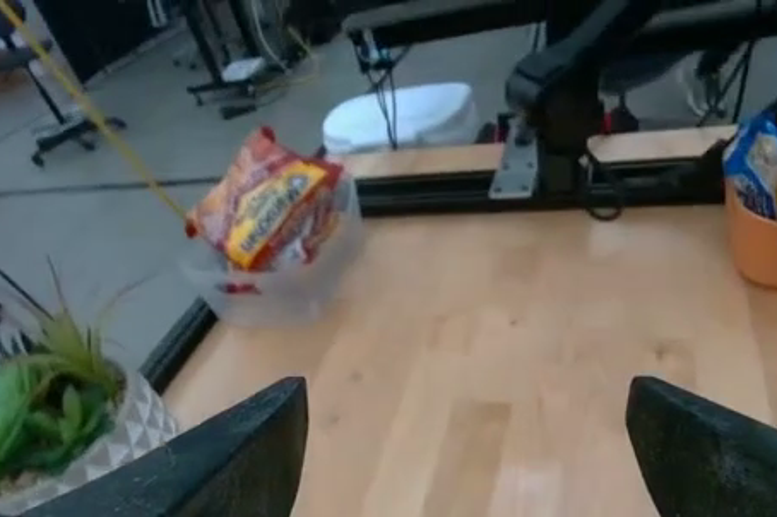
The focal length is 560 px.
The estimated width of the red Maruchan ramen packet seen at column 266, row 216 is 12.2 centimeters.
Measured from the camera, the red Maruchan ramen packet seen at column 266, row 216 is 53.9 centimeters away.
